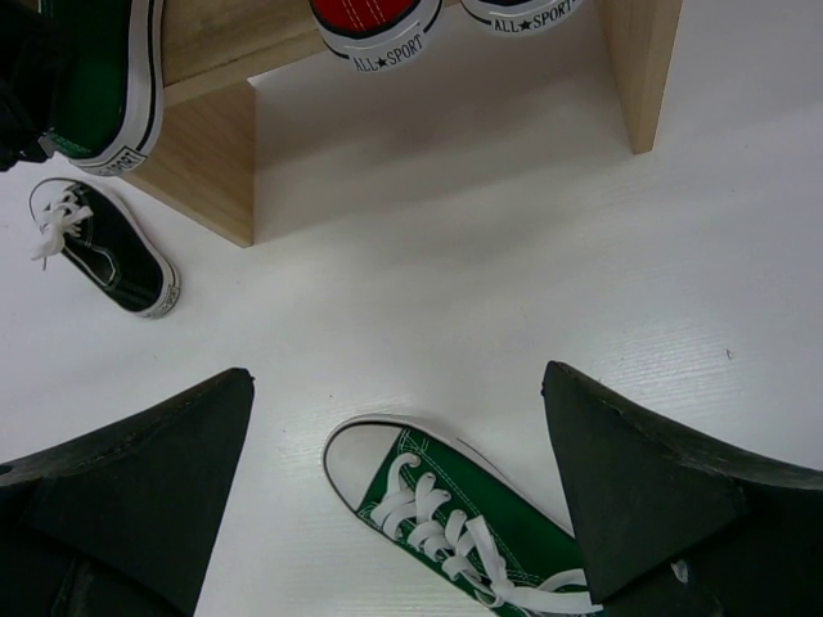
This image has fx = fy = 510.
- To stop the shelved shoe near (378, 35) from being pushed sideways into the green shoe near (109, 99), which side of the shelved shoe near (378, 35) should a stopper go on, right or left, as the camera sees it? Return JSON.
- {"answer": "left"}
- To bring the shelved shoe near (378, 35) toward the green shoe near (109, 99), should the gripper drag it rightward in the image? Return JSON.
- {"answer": "no"}
